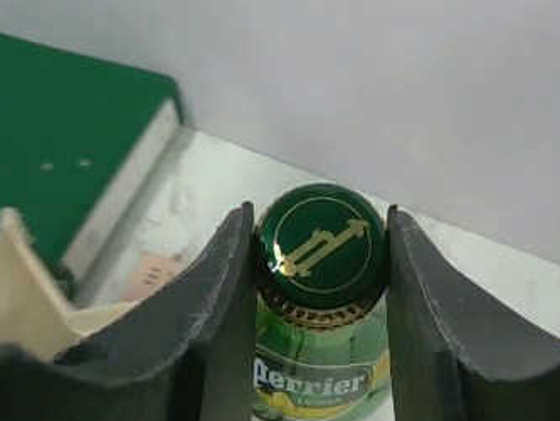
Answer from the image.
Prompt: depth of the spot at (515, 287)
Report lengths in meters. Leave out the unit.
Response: 0.64

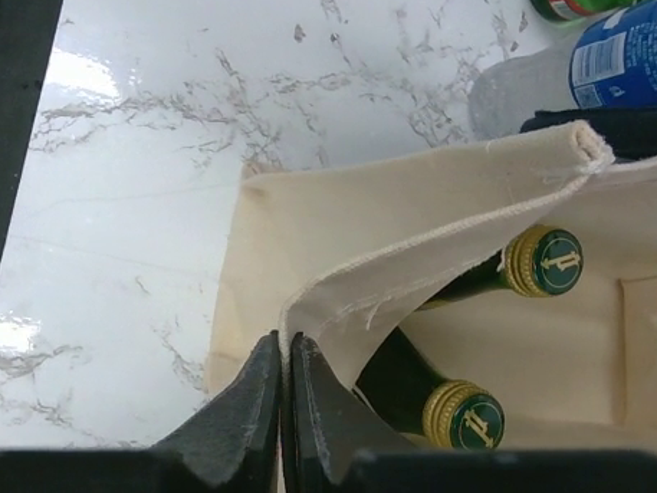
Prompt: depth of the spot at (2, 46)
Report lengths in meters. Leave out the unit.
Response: 0.30

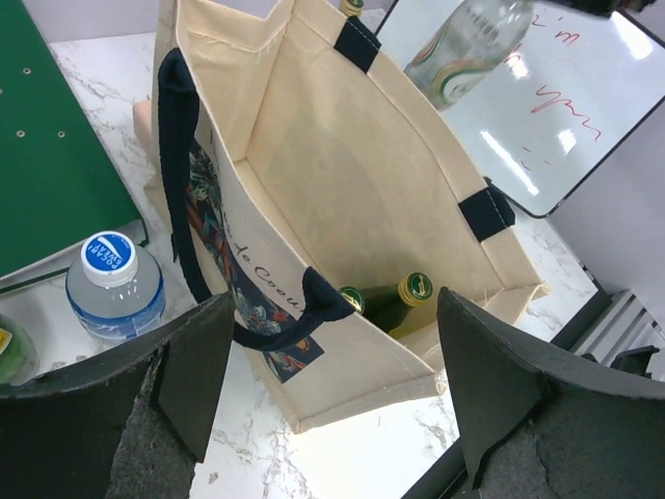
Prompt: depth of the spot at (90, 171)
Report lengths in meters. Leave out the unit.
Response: 0.40

